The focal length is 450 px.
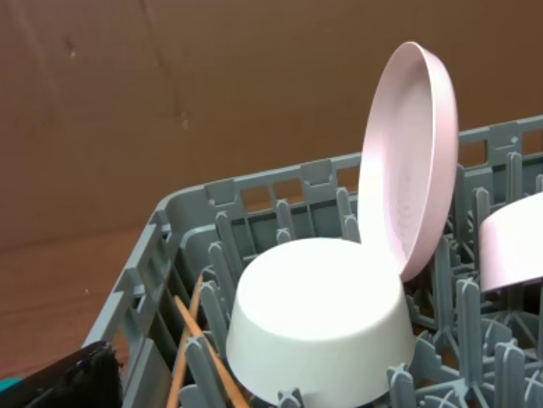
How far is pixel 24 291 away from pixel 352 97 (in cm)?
46.0

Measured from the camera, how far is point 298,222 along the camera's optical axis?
46.3cm

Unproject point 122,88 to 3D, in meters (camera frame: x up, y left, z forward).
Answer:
(0.144, 0.183, 0.594)

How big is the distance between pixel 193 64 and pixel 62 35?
0.154 m

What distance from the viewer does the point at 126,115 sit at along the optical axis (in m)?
0.608

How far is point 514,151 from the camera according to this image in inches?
16.59

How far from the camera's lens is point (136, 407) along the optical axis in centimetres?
28.7

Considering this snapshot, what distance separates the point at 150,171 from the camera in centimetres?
63.8

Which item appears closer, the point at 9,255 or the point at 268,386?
the point at 268,386

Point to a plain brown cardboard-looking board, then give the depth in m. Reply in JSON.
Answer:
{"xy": [102, 108], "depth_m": 0.606}

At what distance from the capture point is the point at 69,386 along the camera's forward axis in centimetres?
8.3

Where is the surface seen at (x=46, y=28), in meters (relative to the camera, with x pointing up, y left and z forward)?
(0.207, 0.262, 0.572)

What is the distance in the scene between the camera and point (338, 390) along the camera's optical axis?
0.237 metres

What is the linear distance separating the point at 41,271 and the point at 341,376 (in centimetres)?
49.4

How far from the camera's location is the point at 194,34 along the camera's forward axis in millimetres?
562

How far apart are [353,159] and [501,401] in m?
0.267

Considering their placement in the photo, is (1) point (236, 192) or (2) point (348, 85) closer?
(1) point (236, 192)

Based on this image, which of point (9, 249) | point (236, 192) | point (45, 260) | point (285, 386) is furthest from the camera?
point (9, 249)
